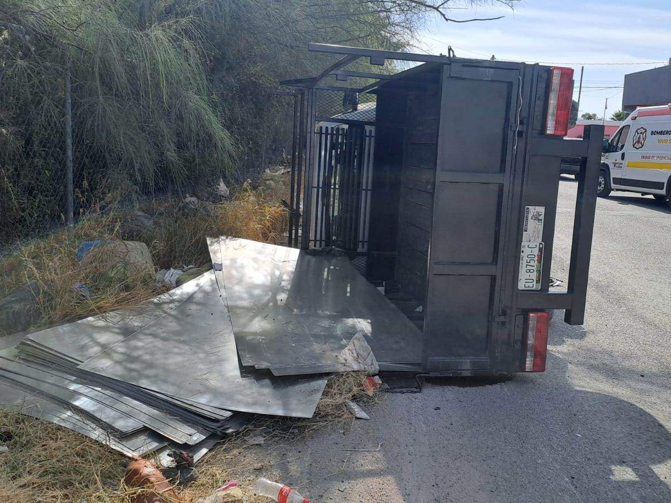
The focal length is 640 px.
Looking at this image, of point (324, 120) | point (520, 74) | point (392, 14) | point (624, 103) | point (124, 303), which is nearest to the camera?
point (520, 74)

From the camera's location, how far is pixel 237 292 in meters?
6.03

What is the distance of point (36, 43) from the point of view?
5999mm

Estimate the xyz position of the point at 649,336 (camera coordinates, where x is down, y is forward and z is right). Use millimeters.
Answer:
(832, 6065, 3060)

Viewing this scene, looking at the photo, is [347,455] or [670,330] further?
[670,330]

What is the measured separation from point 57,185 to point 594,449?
557cm

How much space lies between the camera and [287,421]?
398 centimetres

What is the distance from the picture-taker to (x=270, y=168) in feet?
41.8

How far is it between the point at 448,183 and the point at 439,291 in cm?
79

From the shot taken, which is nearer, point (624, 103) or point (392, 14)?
point (392, 14)

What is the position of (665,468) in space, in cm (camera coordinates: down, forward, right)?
(126, 360, 191)

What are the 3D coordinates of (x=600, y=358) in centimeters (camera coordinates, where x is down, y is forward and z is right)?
(94, 549, 233)

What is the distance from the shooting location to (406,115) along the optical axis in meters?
6.76

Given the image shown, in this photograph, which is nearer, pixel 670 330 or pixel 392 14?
pixel 670 330

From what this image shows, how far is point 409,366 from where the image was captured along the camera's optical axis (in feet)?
15.6

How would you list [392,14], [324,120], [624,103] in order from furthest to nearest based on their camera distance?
[624,103], [392,14], [324,120]

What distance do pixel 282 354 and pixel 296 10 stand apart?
19.9 ft

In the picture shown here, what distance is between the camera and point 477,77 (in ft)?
14.5

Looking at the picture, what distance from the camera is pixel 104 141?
676 centimetres

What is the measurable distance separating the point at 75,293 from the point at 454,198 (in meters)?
3.17

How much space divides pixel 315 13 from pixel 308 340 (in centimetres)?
617

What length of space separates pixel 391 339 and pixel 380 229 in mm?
2325

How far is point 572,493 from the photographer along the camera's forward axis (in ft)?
10.9
